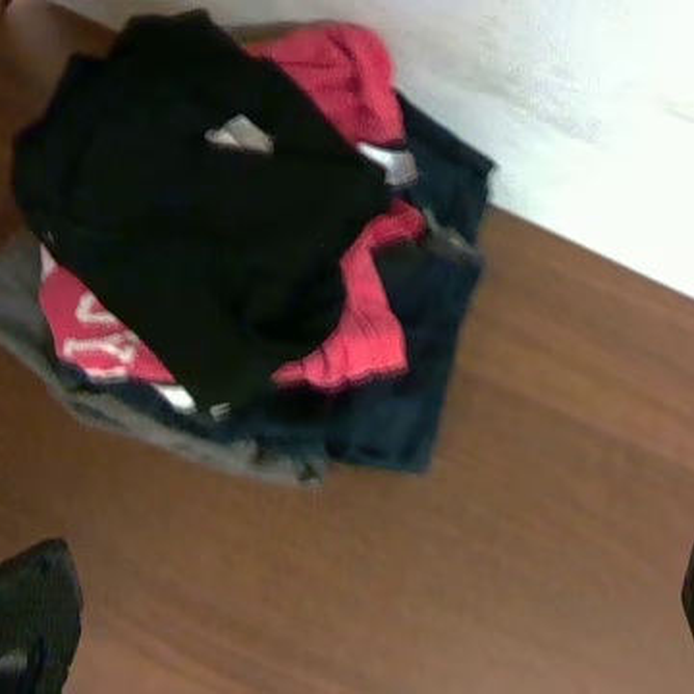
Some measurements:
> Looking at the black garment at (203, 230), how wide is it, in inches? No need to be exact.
8 inches
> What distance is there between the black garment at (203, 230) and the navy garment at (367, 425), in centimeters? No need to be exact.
Roughly 16 centimeters in a straight line.
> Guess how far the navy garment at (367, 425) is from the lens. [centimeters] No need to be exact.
I'd say 41 centimeters.
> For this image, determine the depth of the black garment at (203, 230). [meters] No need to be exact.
Maybe 0.33 meters.
